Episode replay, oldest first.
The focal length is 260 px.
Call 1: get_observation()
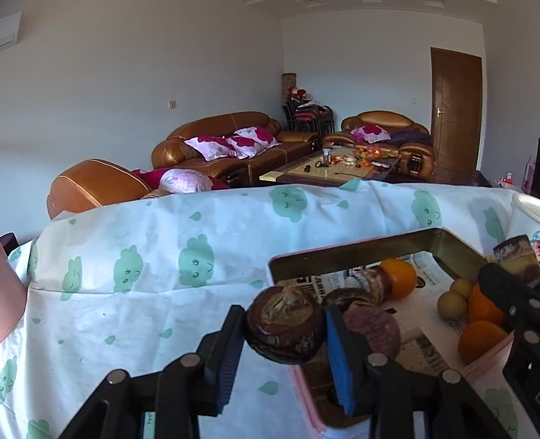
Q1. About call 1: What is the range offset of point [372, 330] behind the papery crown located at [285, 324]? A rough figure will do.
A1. around 3 cm

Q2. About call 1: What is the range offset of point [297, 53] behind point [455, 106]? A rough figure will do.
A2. around 89 cm

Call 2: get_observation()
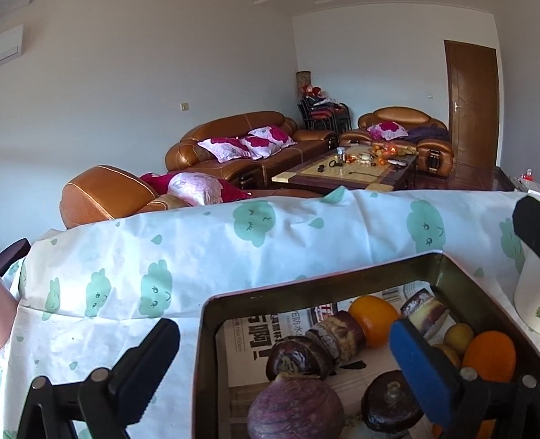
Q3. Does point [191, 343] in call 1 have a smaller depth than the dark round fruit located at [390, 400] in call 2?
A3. no

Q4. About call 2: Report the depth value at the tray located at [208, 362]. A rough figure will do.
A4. around 14 cm

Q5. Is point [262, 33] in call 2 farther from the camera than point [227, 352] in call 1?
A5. yes

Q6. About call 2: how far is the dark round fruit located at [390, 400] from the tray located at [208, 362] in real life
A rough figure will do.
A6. around 11 cm

